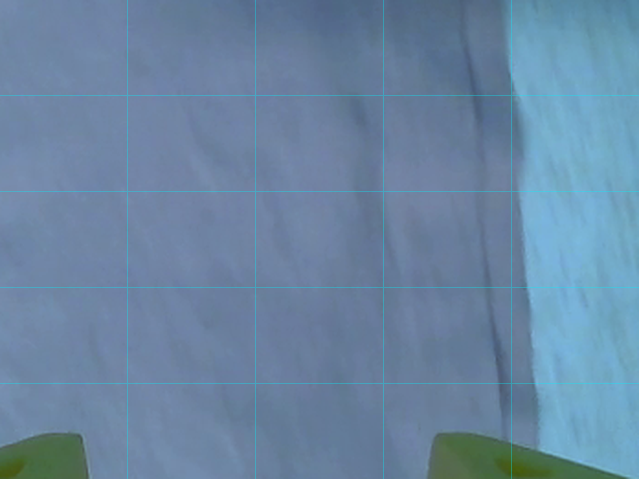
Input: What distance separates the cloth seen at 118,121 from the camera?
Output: about 248 mm
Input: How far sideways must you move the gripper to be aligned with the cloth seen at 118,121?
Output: 46 mm to the left
